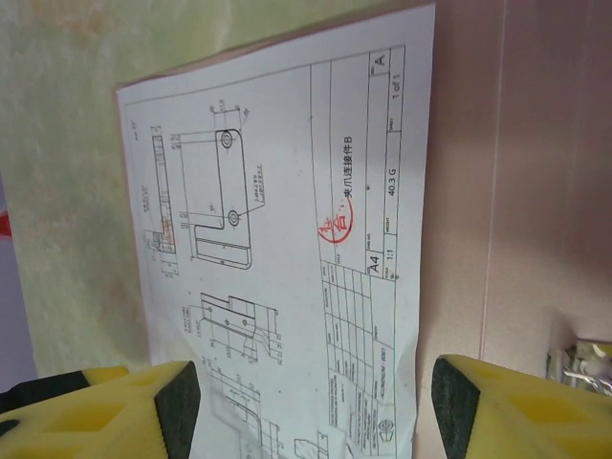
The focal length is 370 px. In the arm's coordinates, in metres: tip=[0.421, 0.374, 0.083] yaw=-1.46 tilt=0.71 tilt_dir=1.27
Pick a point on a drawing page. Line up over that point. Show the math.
Drawing page: at (278, 240)
Where the gripper would land: (414, 304)
Gap right in the image ~ -0.068 m
Gap up in the image ~ 0.018 m
Image right, in the arm's axes = (cos(yaw), sin(yaw)) = (cos(-1.46), sin(-1.46)) = (0.111, -0.994)
Image up, in the arm's axes = (-sin(yaw), cos(yaw)) = (0.994, 0.111)
Move = gap right * image right + gap up * image up = -0.068 * (0.111, -0.994) + 0.018 * (0.994, 0.111) = (0.010, 0.070) m
Goal = tip + move = (0.421, 0.374) + (0.010, 0.070) = (0.431, 0.444) m
Length of the move = sqrt(0.010**2 + 0.070**2) = 0.071 m
Lined up to begin with (within 0.02 m)? 0.071 >= 0.02, so no
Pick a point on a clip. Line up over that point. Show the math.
Clip: at (579, 359)
Where the gripper would land: (414, 304)
Gap right in the image ~ 0.050 m
Gap up in the image ~ -0.008 m
Image right, in the arm's axes = (cos(yaw), sin(yaw)) = (cos(-1.46), sin(-1.46)) = (0.111, -0.994)
Image up, in the arm's axes = (-sin(yaw), cos(yaw)) = (0.994, 0.111)
Move = gap right * image right + gap up * image up = 0.050 * (0.111, -0.994) + (-0.008) * (0.994, 0.111) = (-0.002, -0.051) m
Goal = tip + move = (0.421, 0.374) + (-0.002, -0.051) = (0.419, 0.323) m
Length of the move = sqrt((-0.002)**2 + (-0.051)**2) = 0.051 m
Lined up to begin with (within 0.02 m)? 0.051 >= 0.02, so no
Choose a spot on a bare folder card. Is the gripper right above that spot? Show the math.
Bare folder card: at (497, 143)
Where the gripper would land: (414, 304)
Gap right in the image ~ 0.025 m
Gap up in the image ~ 0.058 m
Image right, in the arm's axes = (cos(yaw), sin(yaw)) = (cos(-1.46), sin(-1.46)) = (0.111, -0.994)
Image up, in the arm's axes = (-sin(yaw), cos(yaw)) = (0.994, 0.111)
Move = gap right * image right + gap up * image up = 0.025 * (0.111, -0.994) + 0.058 * (0.994, 0.111) = (0.060, -0.018) m
Goal = tip + move = (0.421, 0.374) + (0.060, -0.018) = (0.481, 0.356) m
Length of the move = sqrt(0.060**2 + (-0.018)**2) = 0.063 m
Lined up (within 0.02 m)? 0.063 >= 0.02, so no
